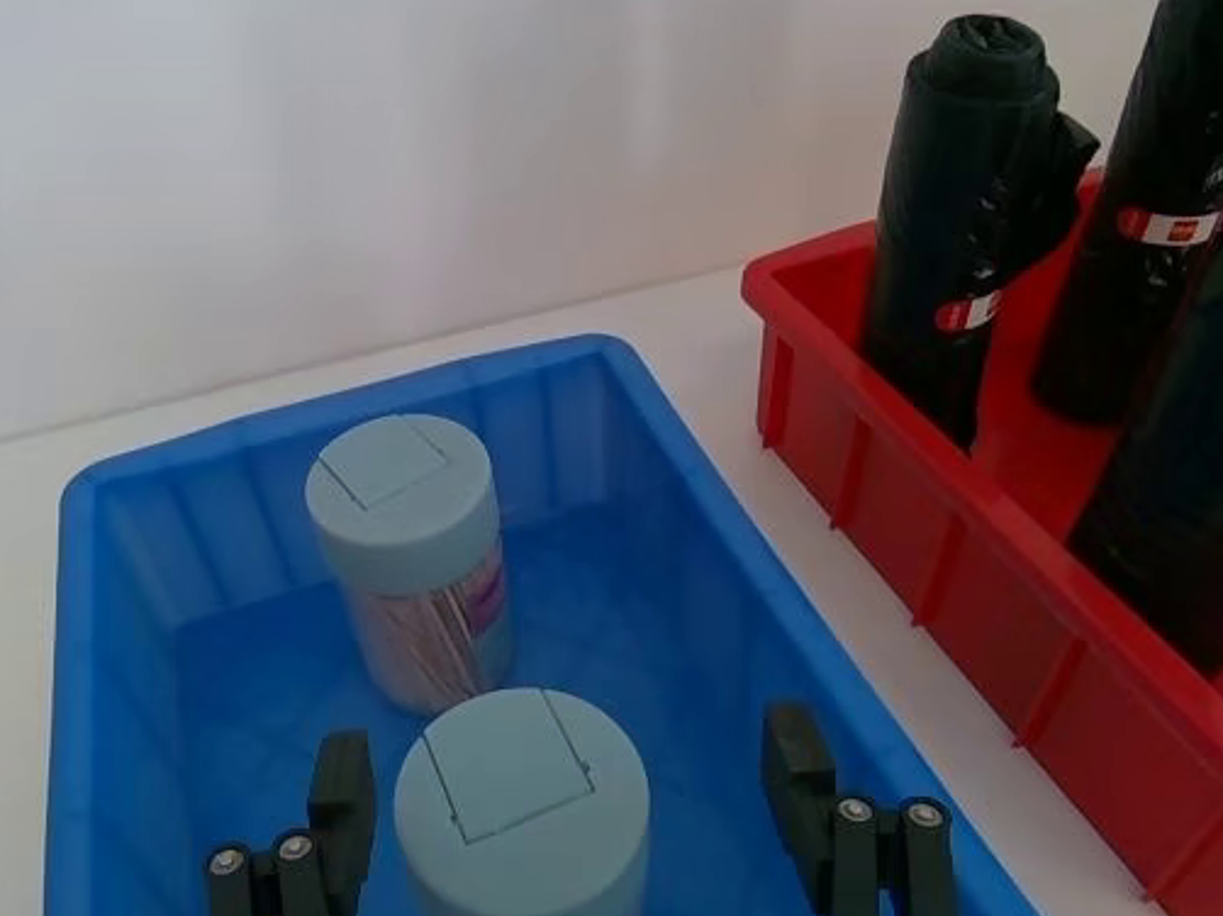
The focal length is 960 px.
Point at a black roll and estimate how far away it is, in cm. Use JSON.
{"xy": [987, 159], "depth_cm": 24.2}
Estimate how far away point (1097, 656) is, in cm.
22.2
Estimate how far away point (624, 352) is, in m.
0.304
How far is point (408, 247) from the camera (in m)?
0.400
